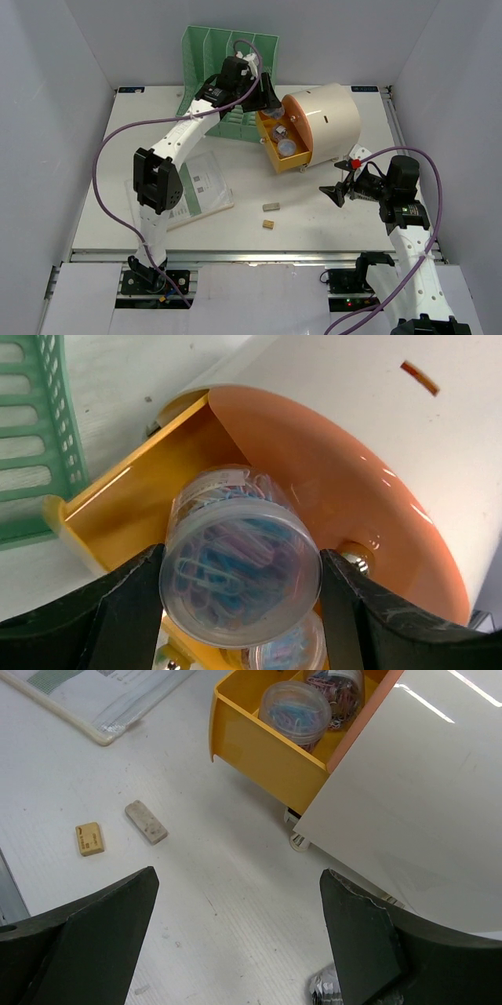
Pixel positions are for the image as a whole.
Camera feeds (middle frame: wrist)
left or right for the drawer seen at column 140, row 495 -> left
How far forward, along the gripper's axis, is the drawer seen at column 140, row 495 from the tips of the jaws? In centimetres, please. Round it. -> around 8cm
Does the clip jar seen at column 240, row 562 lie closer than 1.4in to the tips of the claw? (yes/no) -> yes
